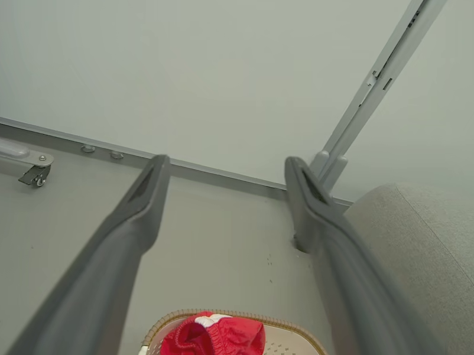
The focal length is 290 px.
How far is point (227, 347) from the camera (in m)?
0.388
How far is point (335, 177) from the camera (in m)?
0.917
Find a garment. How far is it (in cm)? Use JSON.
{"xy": [216, 341], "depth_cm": 38.3}
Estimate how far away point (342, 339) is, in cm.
6.2
